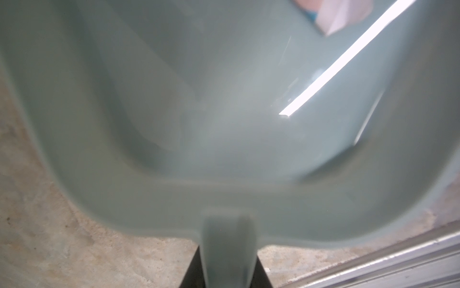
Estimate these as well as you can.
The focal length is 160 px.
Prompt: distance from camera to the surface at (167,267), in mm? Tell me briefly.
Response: The surface at (167,267) is at a depth of 125 millimetres.

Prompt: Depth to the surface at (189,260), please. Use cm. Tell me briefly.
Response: The camera sees the surface at (189,260) at a depth of 11.6 centimetres.

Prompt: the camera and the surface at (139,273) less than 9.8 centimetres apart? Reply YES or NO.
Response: NO.

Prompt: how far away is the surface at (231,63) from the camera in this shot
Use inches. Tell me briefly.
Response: Relative to the camera, the surface at (231,63) sits at a depth of 2.4 inches.

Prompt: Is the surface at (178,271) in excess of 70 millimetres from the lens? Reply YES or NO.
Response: YES.

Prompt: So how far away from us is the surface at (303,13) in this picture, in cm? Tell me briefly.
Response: The surface at (303,13) appears at a camera distance of 5.2 centimetres.

